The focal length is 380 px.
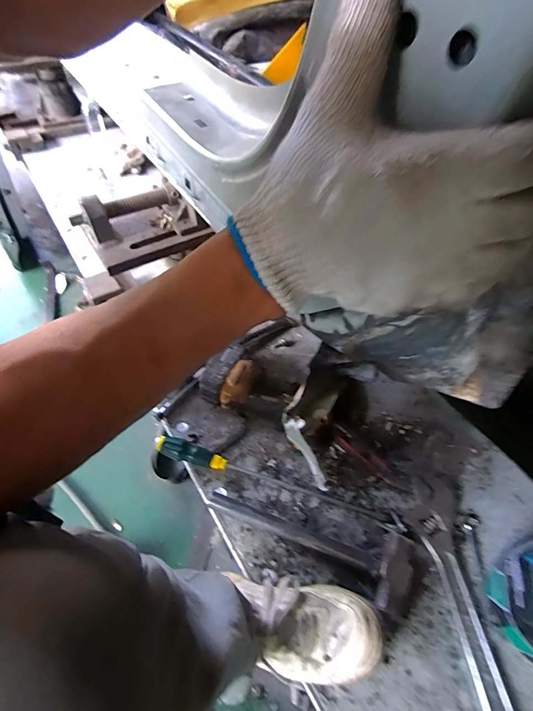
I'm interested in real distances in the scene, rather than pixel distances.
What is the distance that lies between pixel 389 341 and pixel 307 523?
41.6 centimetres

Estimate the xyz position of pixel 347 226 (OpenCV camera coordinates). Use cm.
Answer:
(3.8, -6.1, 17.7)

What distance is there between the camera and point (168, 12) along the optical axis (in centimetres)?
70.0

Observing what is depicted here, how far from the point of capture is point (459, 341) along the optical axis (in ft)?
1.048

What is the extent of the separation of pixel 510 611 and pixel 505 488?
0.679 feet

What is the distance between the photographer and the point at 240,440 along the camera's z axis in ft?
2.295

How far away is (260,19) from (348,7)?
766mm

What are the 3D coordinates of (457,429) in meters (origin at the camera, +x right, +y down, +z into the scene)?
(0.375, 0.145, 0.740)

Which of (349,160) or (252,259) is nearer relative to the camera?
(349,160)

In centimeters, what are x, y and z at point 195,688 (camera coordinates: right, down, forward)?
(-3.6, 16.7, 19.0)

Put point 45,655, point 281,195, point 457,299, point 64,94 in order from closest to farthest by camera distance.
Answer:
point 45,655, point 281,195, point 457,299, point 64,94

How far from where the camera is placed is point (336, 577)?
1.885 ft

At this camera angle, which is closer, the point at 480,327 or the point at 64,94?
the point at 480,327

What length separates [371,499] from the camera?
64.4 centimetres

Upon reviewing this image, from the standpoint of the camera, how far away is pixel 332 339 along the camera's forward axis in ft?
1.222

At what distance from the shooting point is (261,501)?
2.090ft

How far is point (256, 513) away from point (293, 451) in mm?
134

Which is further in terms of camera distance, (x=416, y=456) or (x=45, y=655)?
(x=416, y=456)

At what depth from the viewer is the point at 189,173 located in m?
0.455

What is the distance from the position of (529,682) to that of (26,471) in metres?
0.681

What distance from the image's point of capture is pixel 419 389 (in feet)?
2.580

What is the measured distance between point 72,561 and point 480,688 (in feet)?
1.990

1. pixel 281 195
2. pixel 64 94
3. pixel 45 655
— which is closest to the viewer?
pixel 45 655
